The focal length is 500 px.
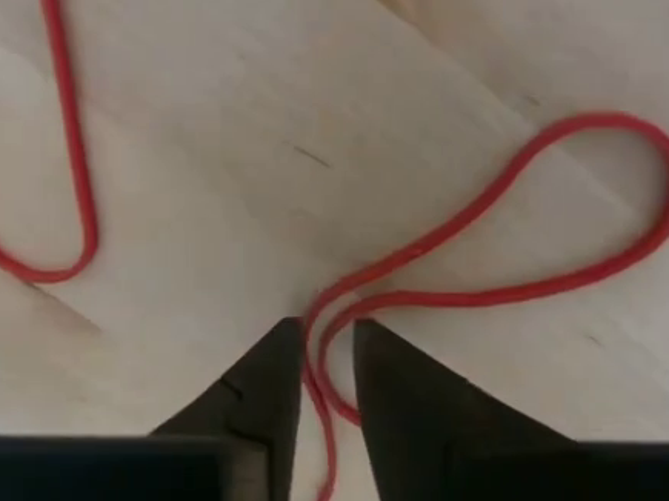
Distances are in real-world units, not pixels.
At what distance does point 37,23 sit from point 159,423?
0.097 metres

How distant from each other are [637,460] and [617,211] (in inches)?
2.73

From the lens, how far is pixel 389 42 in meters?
0.086

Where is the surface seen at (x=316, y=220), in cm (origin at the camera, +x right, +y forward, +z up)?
(-0.4, 10.0, 0.6)

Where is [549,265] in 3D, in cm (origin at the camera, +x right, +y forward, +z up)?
(4.2, 10.1, -0.3)

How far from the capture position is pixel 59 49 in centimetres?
8.9

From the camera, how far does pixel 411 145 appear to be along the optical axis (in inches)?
3.65

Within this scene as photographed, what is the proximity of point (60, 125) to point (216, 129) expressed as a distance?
0.106ft

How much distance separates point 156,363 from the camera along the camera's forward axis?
0.389 feet

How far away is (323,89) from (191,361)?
70mm

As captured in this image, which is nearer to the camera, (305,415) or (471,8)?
(471,8)

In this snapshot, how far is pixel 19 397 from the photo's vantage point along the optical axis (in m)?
0.128

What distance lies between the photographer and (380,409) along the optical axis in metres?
0.084

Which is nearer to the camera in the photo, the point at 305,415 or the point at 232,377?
the point at 232,377

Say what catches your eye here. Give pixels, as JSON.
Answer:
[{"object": "red rubber band", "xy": [525, 203]}]

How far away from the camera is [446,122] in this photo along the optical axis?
91mm

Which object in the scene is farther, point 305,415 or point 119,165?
point 305,415

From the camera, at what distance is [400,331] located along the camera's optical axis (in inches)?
4.32
